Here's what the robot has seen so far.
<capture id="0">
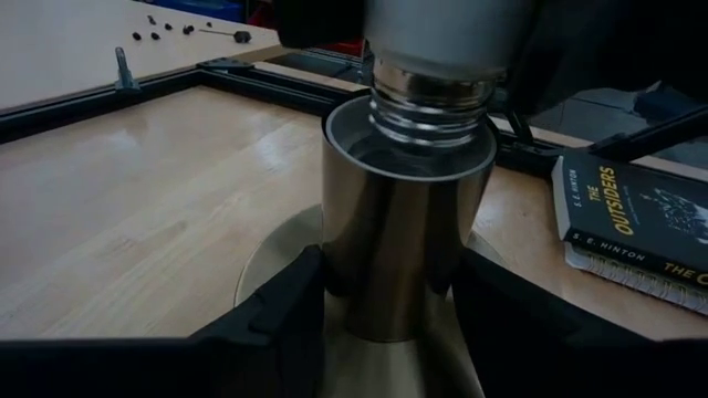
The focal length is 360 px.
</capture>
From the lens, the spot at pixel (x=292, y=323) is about 0.066 m away.
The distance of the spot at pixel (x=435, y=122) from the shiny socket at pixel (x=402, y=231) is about 0.024 m.
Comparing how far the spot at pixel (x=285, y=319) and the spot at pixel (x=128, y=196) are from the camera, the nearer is the spot at pixel (x=285, y=319).
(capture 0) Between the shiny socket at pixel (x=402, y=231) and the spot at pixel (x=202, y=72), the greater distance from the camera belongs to the spot at pixel (x=202, y=72).
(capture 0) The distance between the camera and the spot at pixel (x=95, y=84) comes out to 0.462 m.
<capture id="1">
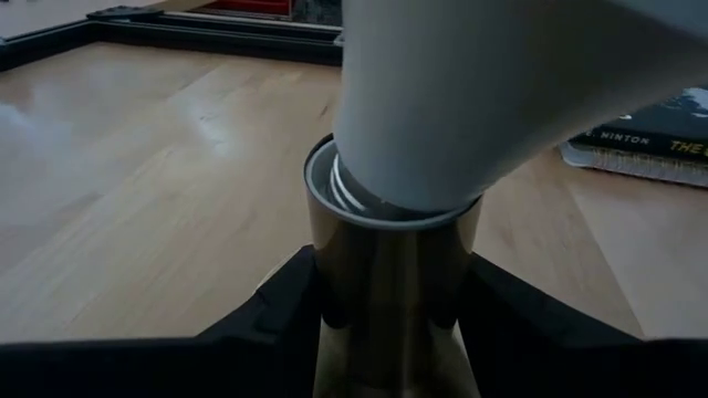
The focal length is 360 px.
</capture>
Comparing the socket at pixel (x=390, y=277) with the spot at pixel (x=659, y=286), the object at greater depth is the spot at pixel (x=659, y=286).
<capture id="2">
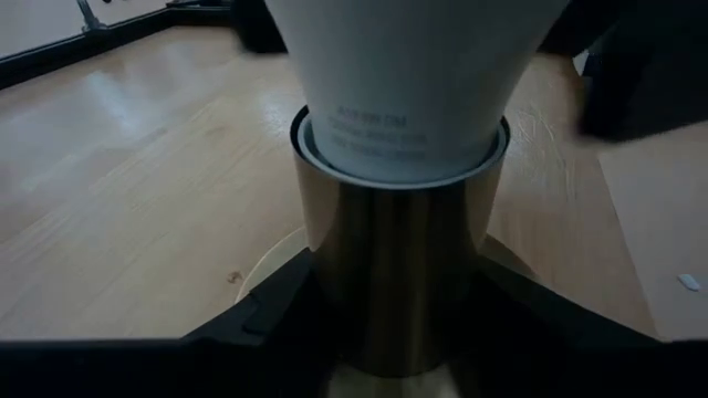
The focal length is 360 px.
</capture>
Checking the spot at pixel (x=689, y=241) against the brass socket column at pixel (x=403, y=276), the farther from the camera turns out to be the spot at pixel (x=689, y=241).
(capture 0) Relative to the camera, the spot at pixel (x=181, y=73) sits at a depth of 0.508 m.
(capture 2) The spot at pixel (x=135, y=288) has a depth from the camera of 0.143 m.
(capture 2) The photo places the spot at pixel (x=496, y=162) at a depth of 0.062 m.
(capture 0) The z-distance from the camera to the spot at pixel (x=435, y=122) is 0.069 m.
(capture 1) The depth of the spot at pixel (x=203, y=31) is 0.394 m.
